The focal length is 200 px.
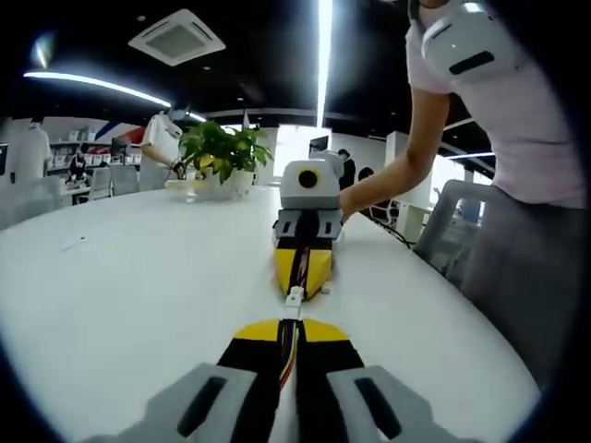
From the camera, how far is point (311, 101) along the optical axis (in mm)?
3691

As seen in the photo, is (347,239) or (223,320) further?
(347,239)

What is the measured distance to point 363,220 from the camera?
23.59 inches

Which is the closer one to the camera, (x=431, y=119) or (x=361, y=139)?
(x=431, y=119)

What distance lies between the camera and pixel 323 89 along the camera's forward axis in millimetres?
2725

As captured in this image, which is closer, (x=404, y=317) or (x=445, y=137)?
(x=404, y=317)

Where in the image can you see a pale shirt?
(517, 120)

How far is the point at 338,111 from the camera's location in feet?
13.05

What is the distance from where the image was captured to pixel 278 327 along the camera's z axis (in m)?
0.10

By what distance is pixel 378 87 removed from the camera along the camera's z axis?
261.1cm

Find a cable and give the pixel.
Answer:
(289,346)

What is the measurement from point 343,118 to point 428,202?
9.442ft

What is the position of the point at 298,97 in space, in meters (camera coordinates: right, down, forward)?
(0.074, -2.930, 3.604)

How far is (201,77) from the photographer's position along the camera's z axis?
2613 millimetres

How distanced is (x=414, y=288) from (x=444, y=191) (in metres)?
0.25

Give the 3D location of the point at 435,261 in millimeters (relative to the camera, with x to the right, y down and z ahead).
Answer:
(238, 55, 266)

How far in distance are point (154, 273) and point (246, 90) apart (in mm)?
4522

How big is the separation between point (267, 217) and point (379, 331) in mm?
402

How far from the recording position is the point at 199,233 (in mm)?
312
